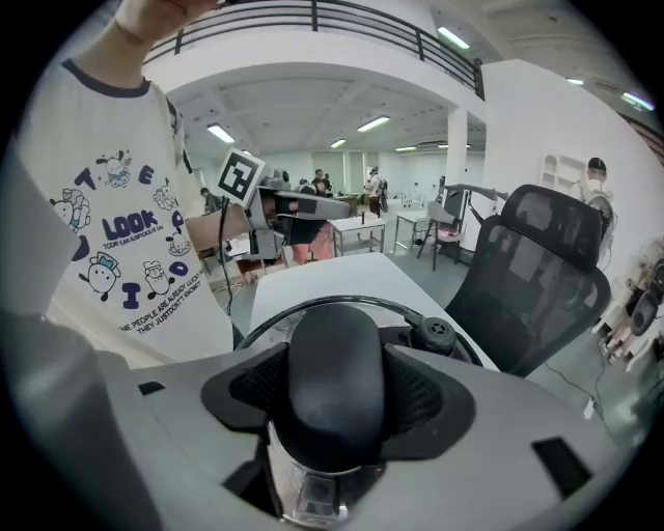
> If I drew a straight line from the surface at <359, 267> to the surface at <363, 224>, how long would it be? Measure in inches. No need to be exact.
roughly 70in
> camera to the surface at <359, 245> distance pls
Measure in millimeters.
roughly 2619mm
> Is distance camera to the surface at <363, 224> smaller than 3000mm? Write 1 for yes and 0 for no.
1
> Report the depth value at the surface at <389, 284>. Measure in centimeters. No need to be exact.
roughly 59cm
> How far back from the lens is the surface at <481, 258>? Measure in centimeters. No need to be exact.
roughly 51cm
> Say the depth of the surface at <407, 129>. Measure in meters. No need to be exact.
roughly 3.99m
